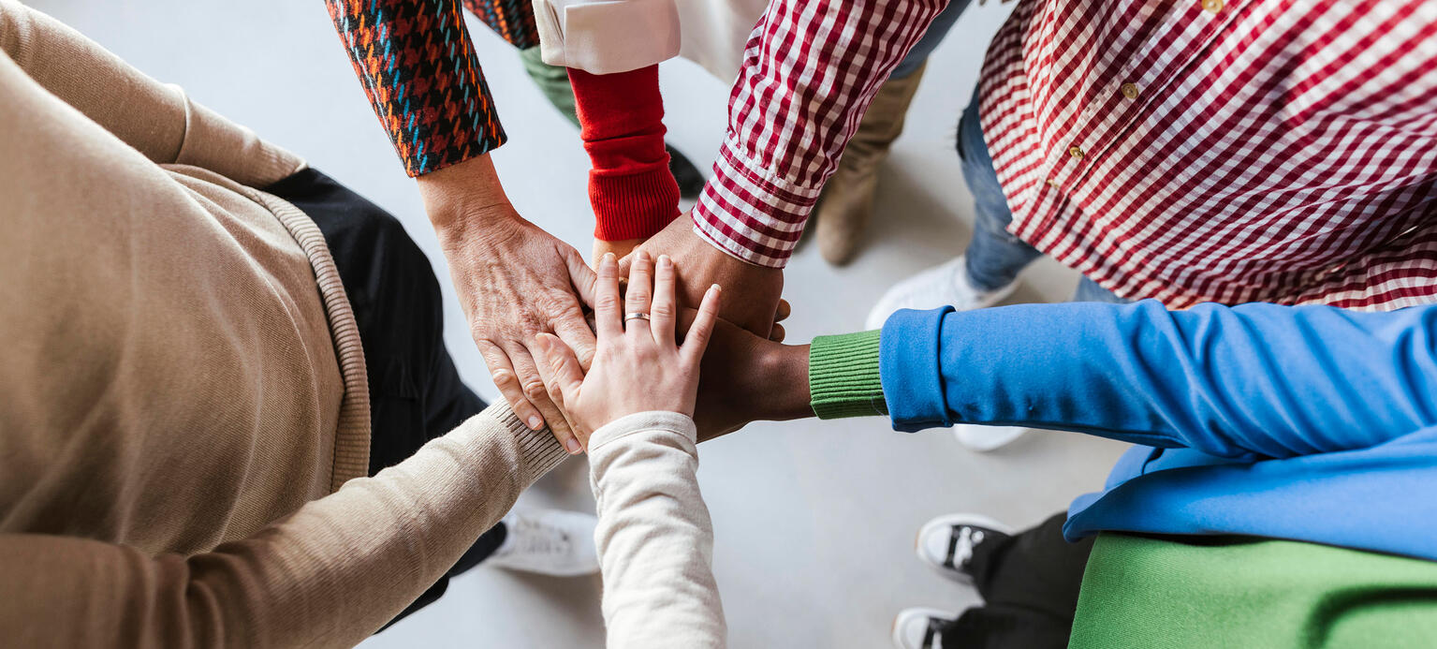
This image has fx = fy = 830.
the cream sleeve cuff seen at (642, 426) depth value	70.3 cm
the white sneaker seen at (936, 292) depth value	135.5 cm
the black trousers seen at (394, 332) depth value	81.8 cm
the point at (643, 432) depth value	69.6 cm
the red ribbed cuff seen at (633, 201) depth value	92.8 cm
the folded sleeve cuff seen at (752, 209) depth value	78.7 cm
